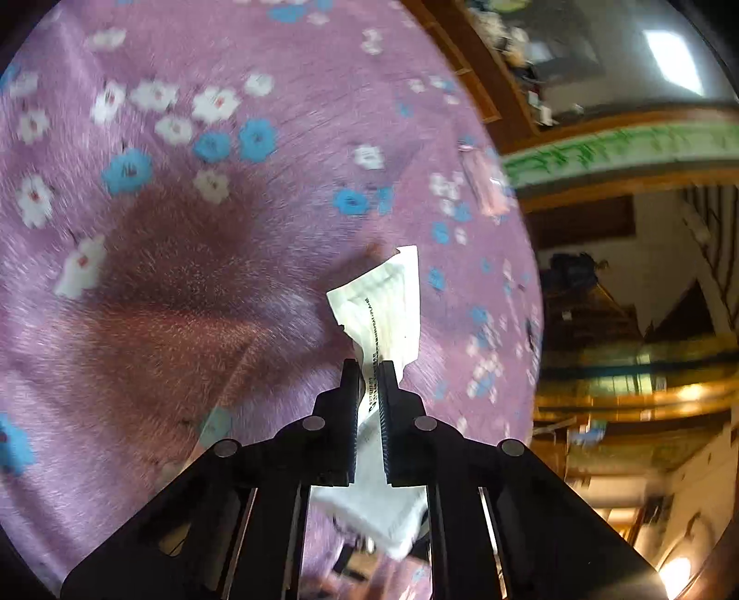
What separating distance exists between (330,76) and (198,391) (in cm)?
22.0

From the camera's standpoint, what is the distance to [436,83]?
0.960ft

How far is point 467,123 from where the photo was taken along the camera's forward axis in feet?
1.09

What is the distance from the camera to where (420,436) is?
0.07 m

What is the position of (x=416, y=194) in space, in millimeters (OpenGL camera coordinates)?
(43, 91, -225)

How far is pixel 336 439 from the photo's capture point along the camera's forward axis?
0.247ft

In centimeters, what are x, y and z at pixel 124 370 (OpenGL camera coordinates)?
(-9.0, -2.6, -7.5)

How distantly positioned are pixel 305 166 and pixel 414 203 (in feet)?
0.34

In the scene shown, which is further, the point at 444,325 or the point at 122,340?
the point at 444,325

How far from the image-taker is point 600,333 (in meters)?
2.41

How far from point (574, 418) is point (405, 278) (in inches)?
93.02

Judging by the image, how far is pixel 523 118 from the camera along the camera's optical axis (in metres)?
0.70

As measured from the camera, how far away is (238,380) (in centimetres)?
11.0

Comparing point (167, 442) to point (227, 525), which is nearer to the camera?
point (227, 525)

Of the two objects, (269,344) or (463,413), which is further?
(463,413)

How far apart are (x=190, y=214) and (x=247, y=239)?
0.096 feet

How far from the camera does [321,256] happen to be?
0.480ft
